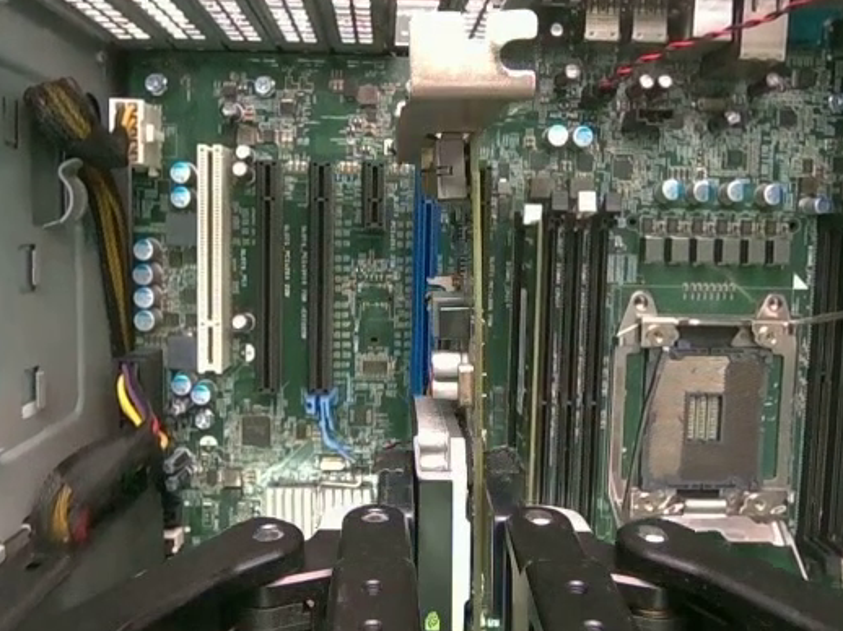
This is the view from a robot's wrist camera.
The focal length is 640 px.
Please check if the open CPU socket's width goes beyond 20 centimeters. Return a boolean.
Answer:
False
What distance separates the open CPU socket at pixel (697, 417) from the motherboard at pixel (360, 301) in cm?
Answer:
14.7
